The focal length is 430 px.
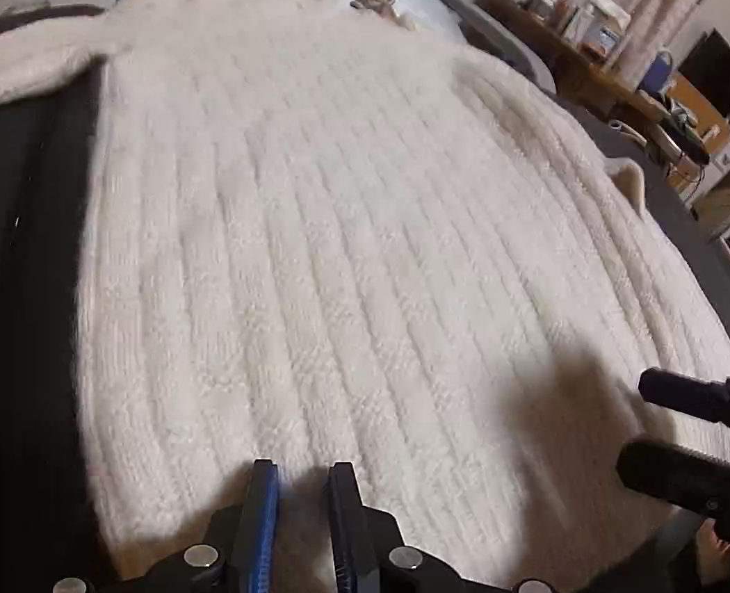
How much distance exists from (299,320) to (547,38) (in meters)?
1.304

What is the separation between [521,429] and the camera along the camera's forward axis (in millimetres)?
148

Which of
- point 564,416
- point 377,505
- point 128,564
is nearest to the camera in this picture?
point 128,564

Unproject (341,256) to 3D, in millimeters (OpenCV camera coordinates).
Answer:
(-8, -15, 158)

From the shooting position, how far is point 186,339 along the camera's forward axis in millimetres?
120

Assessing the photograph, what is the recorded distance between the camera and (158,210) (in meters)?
0.144

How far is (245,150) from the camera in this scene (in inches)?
6.87

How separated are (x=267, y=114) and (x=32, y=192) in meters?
0.119

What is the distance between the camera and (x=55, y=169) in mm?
155

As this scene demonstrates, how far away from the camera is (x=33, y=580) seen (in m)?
0.072

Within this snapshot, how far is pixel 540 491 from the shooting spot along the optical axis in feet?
0.447

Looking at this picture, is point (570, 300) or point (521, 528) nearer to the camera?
point (521, 528)

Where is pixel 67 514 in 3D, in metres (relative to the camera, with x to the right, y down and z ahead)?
(-0.083, 0.060, 0.087)

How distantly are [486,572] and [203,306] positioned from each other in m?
0.126

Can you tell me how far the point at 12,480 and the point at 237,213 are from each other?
122 millimetres

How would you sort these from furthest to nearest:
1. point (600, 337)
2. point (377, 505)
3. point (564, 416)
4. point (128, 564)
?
point (600, 337), point (564, 416), point (377, 505), point (128, 564)

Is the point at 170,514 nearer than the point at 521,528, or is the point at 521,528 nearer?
the point at 170,514

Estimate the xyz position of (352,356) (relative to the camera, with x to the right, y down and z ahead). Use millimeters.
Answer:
(-4, 19, 136)

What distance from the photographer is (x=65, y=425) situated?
101mm

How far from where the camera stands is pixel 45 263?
0.129 metres

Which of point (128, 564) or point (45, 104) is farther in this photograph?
point (45, 104)

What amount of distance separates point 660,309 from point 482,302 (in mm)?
152

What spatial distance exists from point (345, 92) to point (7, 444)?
0.817ft
